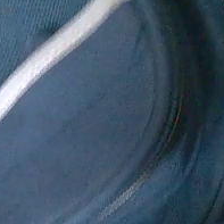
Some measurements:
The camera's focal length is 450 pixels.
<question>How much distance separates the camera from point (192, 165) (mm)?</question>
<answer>180 mm.</answer>
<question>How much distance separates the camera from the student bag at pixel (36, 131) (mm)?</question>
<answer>187 mm.</answer>
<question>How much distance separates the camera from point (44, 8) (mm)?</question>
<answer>187 mm.</answer>
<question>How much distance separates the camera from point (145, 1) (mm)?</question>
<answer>174 mm.</answer>
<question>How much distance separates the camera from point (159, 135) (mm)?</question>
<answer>175 mm.</answer>
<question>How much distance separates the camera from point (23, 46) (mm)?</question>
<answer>190 mm.</answer>
